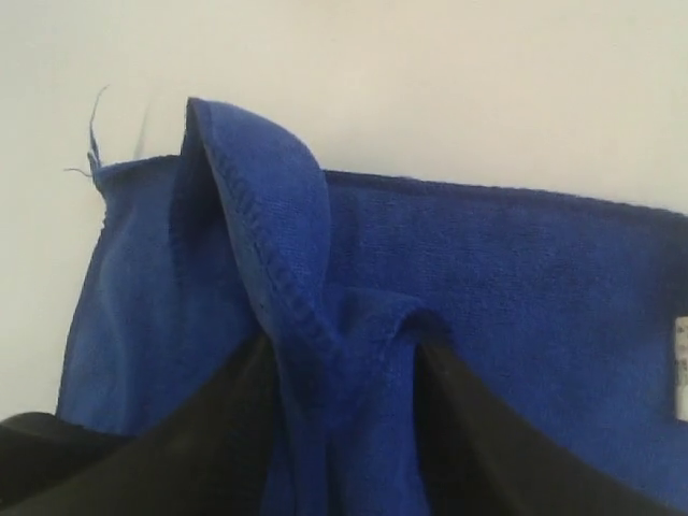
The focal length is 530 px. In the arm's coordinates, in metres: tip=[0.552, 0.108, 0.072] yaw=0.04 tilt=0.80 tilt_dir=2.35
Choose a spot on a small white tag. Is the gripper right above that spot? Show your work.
Small white tag: at (682, 323)
Going straight down, the gripper lands at: (446, 369)
Gap right in the picture ≈ 0.065 m
Gap up in the picture ≈ 0.015 m
Picture right, in the arm's axes = (cos(yaw), sin(yaw)) = (cos(0.04), sin(0.04)) = (0.999, 0.040)
Picture up, in the arm's axes = (-sin(yaw), cos(yaw)) = (-0.040, 0.999)
Move = gap right × picture right + gap up × picture up = 0.065 × (0.999, 0.040) + 0.015 × (-0.040, 0.999) = (0.064, 0.018) m
Target = tip + move = (0.552, 0.108) + (0.064, 0.018) = (0.616, 0.126) m
Distance to move = √(0.064² + 0.018²) = 0.066 m
Lined up (within 0.02 m)? 0.066 ≥ 0.02, so no
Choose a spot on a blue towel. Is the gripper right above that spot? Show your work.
Blue towel: at (557, 292)
Going straight down, the gripper lands at: (446, 369)
Gap right in the picture ≈ 0.035 m
Gap up in the picture ≈ 0.024 m
Picture right, in the arm's axes = (cos(yaw), sin(yaw)) = (cos(0.04), sin(0.04)) = (0.999, 0.040)
Picture up, in the arm's axes = (-sin(yaw), cos(yaw)) = (-0.040, 0.999)
Move = gap right × picture right + gap up × picture up = 0.035 × (0.999, 0.040) + 0.024 × (-0.040, 0.999) = (0.034, 0.025) m
Target = tip + move = (0.552, 0.108) + (0.034, 0.025) = (0.586, 0.133) m
Distance to move = √(0.034² + 0.025²) = 0.042 m
Lined up (within 0.02 m)? 0.042 ≥ 0.02, so no
